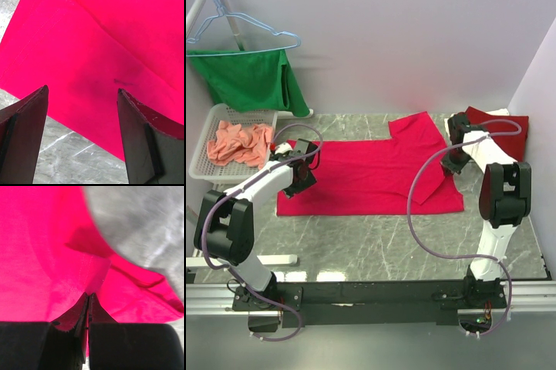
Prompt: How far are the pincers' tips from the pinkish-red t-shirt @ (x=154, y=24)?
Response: 103mm

